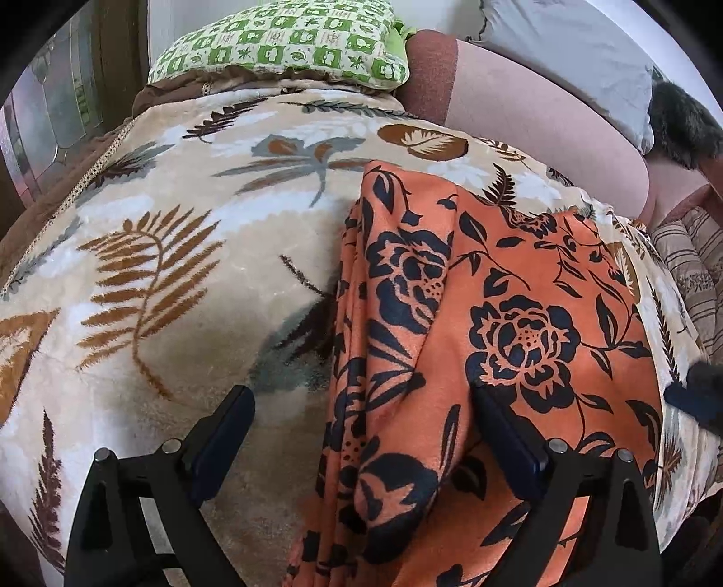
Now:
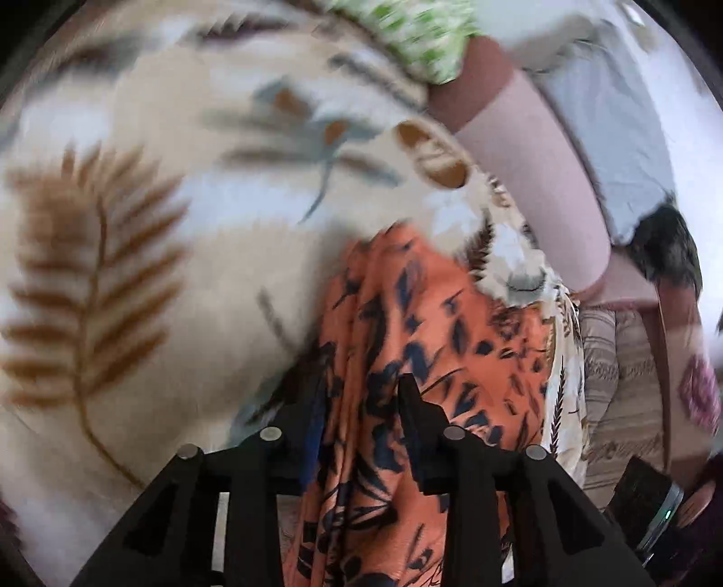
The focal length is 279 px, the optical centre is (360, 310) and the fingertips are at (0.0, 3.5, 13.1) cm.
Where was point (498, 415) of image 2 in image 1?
[552, 297]
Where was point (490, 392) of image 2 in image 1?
[532, 278]
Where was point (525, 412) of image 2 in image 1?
[596, 296]
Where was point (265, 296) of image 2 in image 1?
[286, 258]
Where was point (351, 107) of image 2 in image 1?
[333, 130]
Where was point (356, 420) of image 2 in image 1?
[360, 296]
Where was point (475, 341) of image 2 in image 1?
[495, 236]
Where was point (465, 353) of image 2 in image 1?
[484, 242]
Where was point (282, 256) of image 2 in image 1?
[296, 231]
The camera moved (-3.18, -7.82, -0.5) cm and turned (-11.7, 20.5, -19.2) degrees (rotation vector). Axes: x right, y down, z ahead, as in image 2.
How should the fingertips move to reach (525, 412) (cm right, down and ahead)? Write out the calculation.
Same point in image 1: (596, 296)
Lens distortion: large, but it mostly cancels out here
Without the rotation = (596, 296) rotated by (11.7, -20.5, 19.2) degrees = (464, 296)
Shift in y = 296 - 412 = -116 px
Pixels from centre = 296 - 310 = -14 px
Depth = (focal length × move down - pixels from centre × move ahead) / shift = (279 × (-7.82) - (-14) × (-0.5)) / (-116) = (-2181.78 - 7) / (-116) = -2188.78 / (-116) = 18.9 cm
Right of the camera ≈ 13.6 cm
Down from the camera ≈ 8.5 cm
From the fingertips = (right, down, depth) - fingertips = (13.6, 8.5, 18.9) - (0.0, 3.5, 13.1) = (13.6, 5.0, 5.8) cm
If I closed now, would that point be between the fingertips? no
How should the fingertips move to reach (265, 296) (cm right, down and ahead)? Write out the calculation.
Same point in image 1: (286, 258)
Lens distortion: small
Without the rotation = (286, 258) rotated by (11.7, -20.5, 19.2) degrees = (193, 134)
Shift in y = 134 - 296 = -162 px
Pixels from centre = 134 - 310 = -176 px
Depth = (focal length × move down - pixels from centre × move ahead) / shift = (279 × (-7.82) - (-176) × (-0.5)) / (-162) = (-2181.78 - 88) / (-162) = -2269.78 / (-162) = 14.0 cm
Right of the camera = (x - centre x) × depth / focal length = (265 - 360) × 14.0 / 279 = -4.8 cm
Down from the camera = (y - centre y) × depth / focal length = (296 - 310) × 14.0 / 279 = -0.7 cm
From the fingertips = (right, down, depth) - fingertips = (-4.8, -0.7, 14.0) - (0.0, 3.5, 13.1) = (-4.8, -4.2, 0.9) cm
If I closed now, would that point be between the fingertips? no
